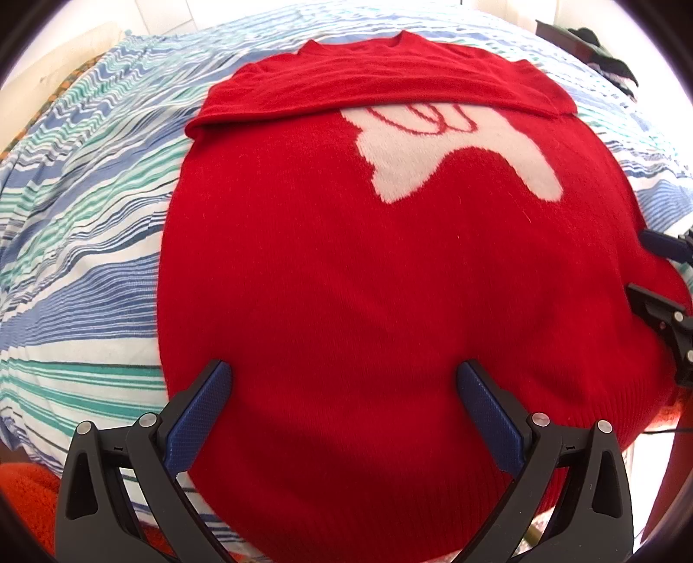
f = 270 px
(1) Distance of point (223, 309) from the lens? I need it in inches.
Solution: 4.0
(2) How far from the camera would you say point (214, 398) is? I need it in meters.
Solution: 0.081
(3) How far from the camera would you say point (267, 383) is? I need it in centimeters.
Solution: 8.9
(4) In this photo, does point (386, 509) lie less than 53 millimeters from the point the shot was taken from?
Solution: Nope
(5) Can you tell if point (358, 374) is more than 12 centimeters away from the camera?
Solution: Nope
